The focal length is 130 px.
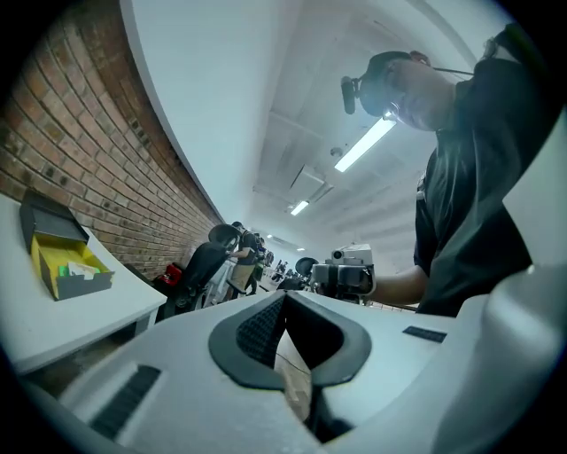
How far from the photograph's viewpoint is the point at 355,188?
124.55 inches

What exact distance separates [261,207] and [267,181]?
5.225ft

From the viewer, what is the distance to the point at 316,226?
574.3cm

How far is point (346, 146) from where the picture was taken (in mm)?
2028

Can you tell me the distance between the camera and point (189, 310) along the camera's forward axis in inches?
26.93

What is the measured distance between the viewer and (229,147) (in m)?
1.312

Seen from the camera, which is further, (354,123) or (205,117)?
(354,123)

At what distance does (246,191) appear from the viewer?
324.2cm

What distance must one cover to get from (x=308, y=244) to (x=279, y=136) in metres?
4.183

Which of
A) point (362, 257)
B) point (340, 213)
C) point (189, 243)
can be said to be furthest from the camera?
point (340, 213)

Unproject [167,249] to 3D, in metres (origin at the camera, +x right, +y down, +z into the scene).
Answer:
(-1.214, 0.263, 1.137)

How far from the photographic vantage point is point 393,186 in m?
2.551

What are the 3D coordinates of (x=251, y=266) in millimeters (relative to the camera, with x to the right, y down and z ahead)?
(-544, 703, 2158)

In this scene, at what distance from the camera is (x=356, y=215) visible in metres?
4.244

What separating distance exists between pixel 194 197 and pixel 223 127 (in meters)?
0.809

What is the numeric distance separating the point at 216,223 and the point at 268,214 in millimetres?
3127

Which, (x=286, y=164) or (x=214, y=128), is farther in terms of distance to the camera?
(x=286, y=164)

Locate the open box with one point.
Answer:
[66, 258]
